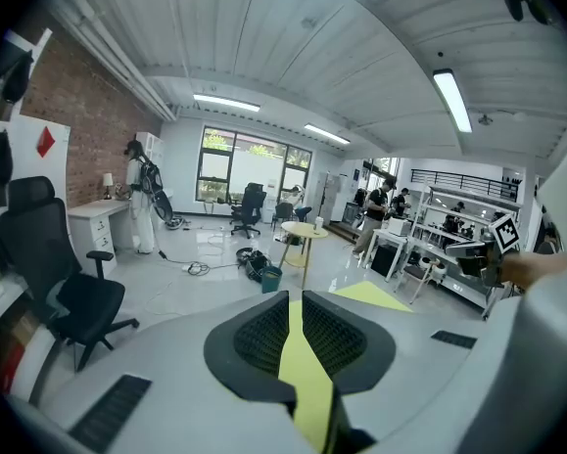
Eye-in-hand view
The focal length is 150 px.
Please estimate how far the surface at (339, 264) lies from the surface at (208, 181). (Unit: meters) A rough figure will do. 5.6 meters
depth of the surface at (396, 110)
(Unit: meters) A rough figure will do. 2.3 meters
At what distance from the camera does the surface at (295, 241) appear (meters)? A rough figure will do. 4.2 meters
